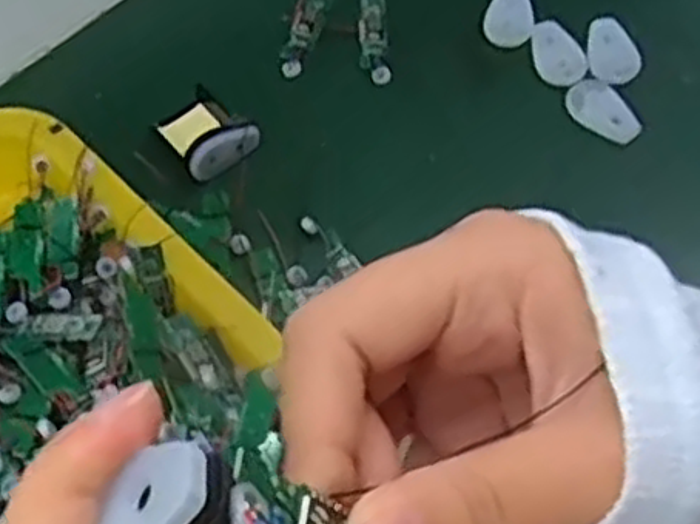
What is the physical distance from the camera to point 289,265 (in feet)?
1.379

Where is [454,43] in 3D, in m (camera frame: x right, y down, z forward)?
(0.048, -0.102, 0.489)

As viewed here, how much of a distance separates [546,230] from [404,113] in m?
0.289

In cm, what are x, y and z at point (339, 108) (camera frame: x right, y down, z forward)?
(-0.5, -7.0, 46.5)

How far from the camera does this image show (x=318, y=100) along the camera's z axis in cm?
46.7

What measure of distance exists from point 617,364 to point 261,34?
35.9 cm

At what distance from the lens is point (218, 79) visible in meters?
0.473

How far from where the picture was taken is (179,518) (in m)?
0.138

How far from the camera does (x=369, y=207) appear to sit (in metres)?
0.439

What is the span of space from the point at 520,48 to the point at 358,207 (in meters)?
0.116

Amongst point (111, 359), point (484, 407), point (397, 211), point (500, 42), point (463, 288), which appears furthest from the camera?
point (500, 42)

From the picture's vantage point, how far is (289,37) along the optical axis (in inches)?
19.17

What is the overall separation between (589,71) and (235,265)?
0.619ft

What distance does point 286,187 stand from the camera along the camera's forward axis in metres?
0.441

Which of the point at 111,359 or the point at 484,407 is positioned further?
the point at 111,359

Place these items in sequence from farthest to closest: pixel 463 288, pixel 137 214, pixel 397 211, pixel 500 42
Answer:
1. pixel 500 42
2. pixel 397 211
3. pixel 137 214
4. pixel 463 288

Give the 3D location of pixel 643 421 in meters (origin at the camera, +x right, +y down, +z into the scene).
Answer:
(0.046, 0.025, 0.160)

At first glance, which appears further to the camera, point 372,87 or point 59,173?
point 372,87

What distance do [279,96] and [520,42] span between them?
0.381 feet

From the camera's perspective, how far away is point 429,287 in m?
0.176

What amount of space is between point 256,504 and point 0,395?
223mm

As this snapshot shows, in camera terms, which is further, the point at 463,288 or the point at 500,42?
the point at 500,42

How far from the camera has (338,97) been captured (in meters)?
0.469
